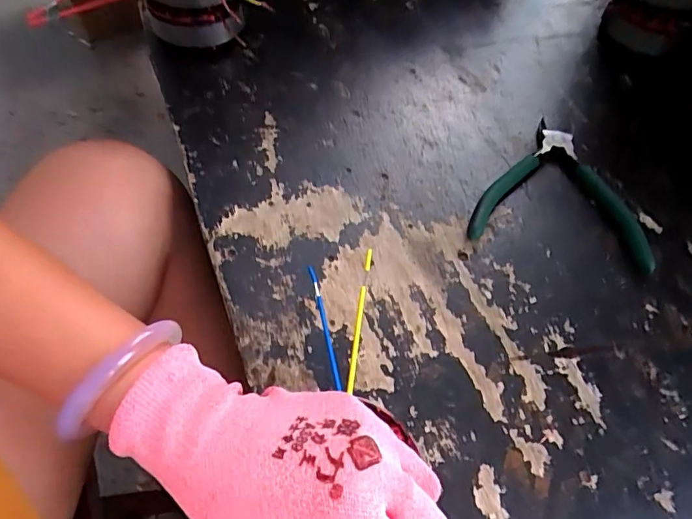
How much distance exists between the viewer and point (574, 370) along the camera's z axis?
0.321 meters

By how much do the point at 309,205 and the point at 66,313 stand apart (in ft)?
0.624

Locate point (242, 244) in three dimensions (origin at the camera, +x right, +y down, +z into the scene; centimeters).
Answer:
(-7.3, -1.0, 35.9)

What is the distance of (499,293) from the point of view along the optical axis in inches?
13.63

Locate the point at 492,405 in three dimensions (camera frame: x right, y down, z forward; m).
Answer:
(0.089, 0.088, 0.307)

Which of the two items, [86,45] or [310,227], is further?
[86,45]

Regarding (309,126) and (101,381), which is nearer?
(101,381)

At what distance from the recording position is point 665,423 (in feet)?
0.996

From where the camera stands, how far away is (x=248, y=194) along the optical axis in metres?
0.384

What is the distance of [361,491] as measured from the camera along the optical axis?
0.189 metres

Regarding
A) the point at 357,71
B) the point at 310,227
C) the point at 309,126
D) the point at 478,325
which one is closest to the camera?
the point at 478,325

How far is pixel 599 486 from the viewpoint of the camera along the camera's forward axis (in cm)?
28.4

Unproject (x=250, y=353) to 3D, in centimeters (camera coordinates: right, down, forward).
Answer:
(-6.0, 5.9, 31.7)

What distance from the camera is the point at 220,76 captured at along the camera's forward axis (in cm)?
48.8

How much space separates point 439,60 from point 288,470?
40.6cm

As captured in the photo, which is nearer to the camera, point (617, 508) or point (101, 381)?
point (101, 381)

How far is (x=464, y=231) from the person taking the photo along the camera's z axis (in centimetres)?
37.8

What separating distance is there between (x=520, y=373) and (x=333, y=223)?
16.3cm

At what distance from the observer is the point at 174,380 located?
223 millimetres

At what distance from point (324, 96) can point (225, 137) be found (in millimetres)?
97

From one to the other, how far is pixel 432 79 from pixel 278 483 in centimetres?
38.5

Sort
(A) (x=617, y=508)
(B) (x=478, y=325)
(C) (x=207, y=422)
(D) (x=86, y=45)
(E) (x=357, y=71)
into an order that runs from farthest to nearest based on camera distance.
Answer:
(D) (x=86, y=45)
(E) (x=357, y=71)
(B) (x=478, y=325)
(A) (x=617, y=508)
(C) (x=207, y=422)

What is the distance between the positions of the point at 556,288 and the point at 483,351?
0.075 metres
